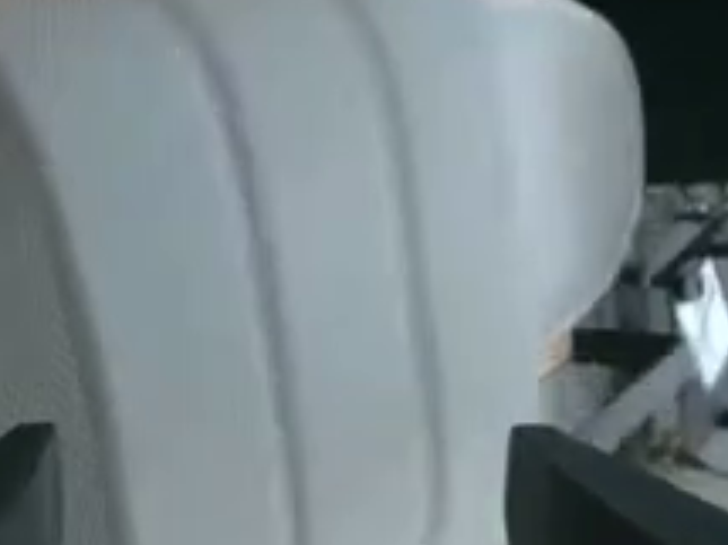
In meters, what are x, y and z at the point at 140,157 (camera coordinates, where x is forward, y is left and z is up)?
(0.119, 0.025, 0.013)

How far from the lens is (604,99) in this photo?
0.874 feet

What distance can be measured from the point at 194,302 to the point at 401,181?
0.109 feet

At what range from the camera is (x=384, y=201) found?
140mm

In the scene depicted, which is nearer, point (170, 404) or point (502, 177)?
point (170, 404)

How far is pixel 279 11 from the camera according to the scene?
0.133 metres

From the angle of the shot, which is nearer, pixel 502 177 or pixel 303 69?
pixel 303 69

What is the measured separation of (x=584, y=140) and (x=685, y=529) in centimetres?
17.8

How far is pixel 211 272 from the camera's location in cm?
12.5

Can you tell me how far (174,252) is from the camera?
122 mm

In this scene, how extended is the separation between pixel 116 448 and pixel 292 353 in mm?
25

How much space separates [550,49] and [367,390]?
0.123 m

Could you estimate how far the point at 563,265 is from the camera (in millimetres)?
242

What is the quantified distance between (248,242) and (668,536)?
0.196ft

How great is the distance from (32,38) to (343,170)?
0.041 metres

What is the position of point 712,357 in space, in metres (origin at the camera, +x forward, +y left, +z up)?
(3.148, -0.927, -0.229)

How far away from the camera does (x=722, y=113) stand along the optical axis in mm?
2453

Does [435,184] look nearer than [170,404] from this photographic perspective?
No

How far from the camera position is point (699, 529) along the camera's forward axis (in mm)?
86

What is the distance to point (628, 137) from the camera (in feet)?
0.913

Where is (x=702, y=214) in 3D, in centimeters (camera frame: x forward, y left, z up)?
(304.3, -86.9, 15.1)
